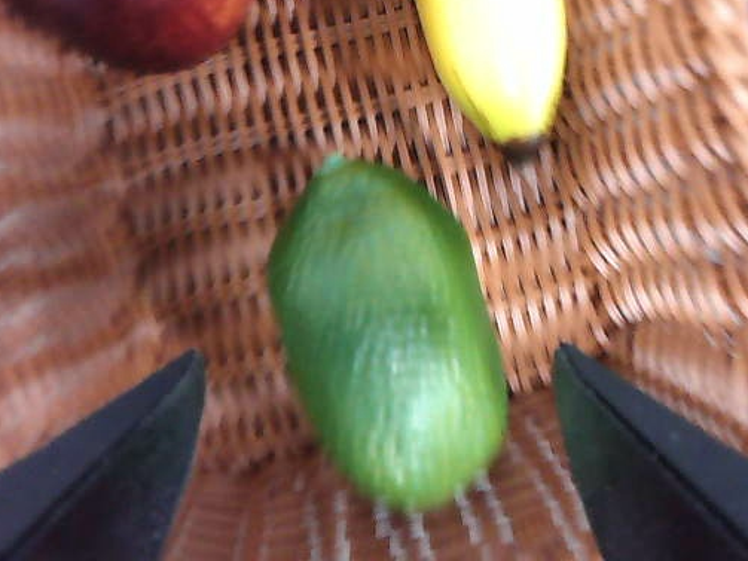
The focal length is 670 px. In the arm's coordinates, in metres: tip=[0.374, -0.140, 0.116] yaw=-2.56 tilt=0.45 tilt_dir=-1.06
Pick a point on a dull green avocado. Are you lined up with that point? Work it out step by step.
Dull green avocado: at (394, 366)
Spot straight below the gripper: (382, 348)
Gap right in the image ≈ 0.004 m
Gap up in the image ≈ -0.004 m
Image right, in the arm's axes = (cos(yaw), sin(yaw)) = (cos(-2.56), sin(-2.56)) = (-0.836, -0.549)
Image up, in the arm's axes = (-sin(yaw), cos(yaw)) = (0.549, -0.836)
Move = gap right * image right + gap up * image up = 0.004 * (-0.836, -0.549) + (-0.004) * (0.549, -0.836) = (-0.006, 0.001) m
Target = tip + move = (0.374, -0.140) + (-0.006, 0.001) = (0.368, -0.139) m
Distance to move = sqrt((-0.006)^2 + 0.001^2) = 0.006 m
Lined up (within 0.02 m)? 0.006 < 0.02, so yes
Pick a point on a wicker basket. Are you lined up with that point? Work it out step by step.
Wicker basket: at (91, 212)
Spot straight below the gripper: (382, 348)
Gap right in the image ≈ -0.079 m
Gap up in the image ≈ 0.034 m
Image right, in the arm's axes = (cos(yaw), sin(yaw)) = (cos(-2.56), sin(-2.56)) = (-0.836, -0.549)
Image up, in the arm's axes = (-sin(yaw), cos(yaw)) = (0.549, -0.836)
Move = gap right * image right + gap up * image up = -0.079 * (-0.836, -0.549) + 0.034 * (0.549, -0.836) = (0.085, 0.015) m
Target = tip + move = (0.374, -0.140) + (0.085, 0.015) = (0.459, -0.125) m
Distance to move = sqrt(0.085^2 + 0.015^2) = 0.086 m
Lined up (within 0.02 m)? 0.086 >= 0.02, so no
